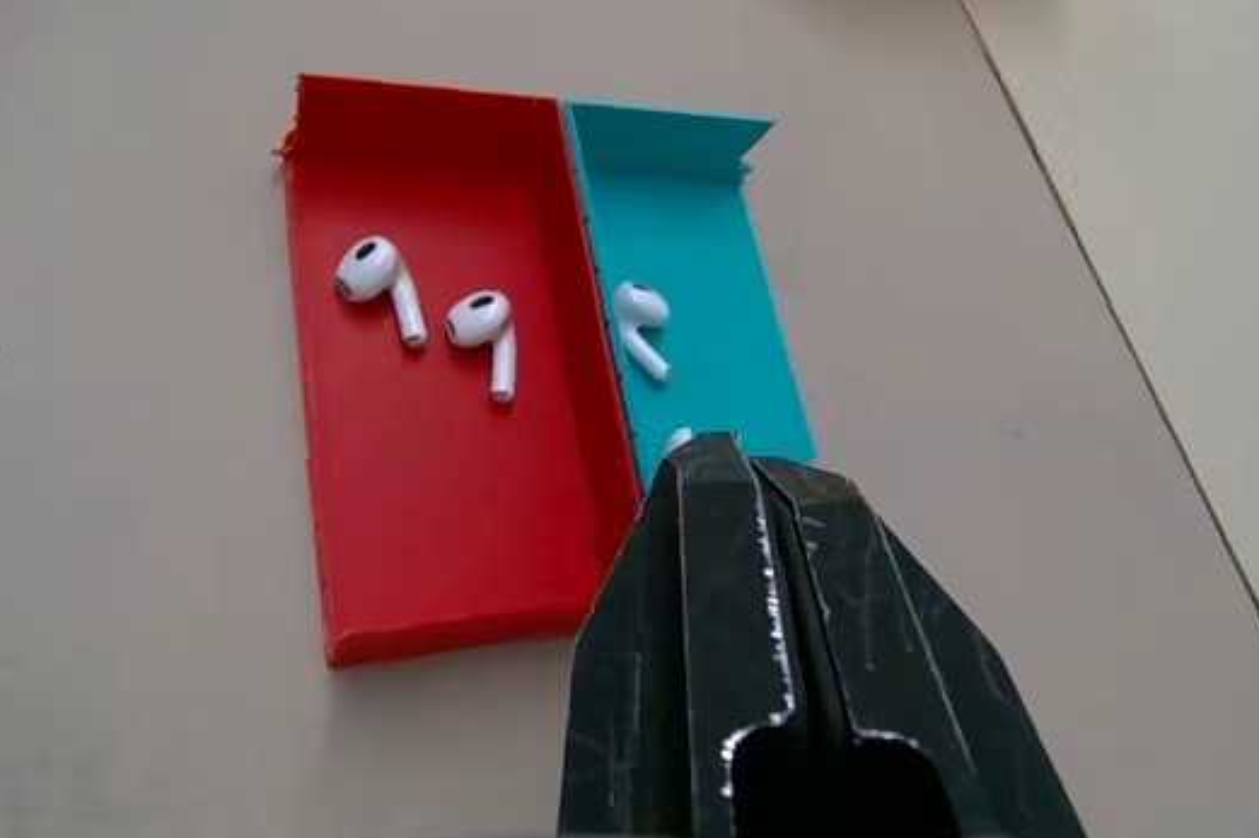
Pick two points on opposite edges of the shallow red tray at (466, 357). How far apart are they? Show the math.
Physical size: about 7.9 cm
Edges: (303, 373), (608, 345)
Size in the image = sqrt((608 - 303)^2 + (373 - 345)^2) = 306 px
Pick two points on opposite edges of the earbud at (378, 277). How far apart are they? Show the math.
Physical size: about 2.3 cm
Edges: (346, 253), (420, 309)
Size in the image = sqrt((420 - 346)^2 + (309 - 253)^2) = 93 px
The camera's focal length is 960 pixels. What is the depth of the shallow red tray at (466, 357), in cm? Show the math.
Distance = focal length * physical size / size in the image = 960 * 7.9 / 306 = 24.8 cm
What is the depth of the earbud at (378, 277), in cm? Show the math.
Distance = focal length * physical size / size in the image = 960 * 2.3 / 93 = 23.7 cm
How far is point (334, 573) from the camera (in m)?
0.224
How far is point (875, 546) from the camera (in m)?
0.073
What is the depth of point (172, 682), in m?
0.205
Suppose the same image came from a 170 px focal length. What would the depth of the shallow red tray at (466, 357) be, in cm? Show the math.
Distance = focal length * physical size / size in the image = 170 * 7.9 / 306 = 4.4 cm
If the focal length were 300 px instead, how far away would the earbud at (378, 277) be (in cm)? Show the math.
Distance = focal length * physical size / size in the image = 300 * 2.3 / 93 = 7.4 cm
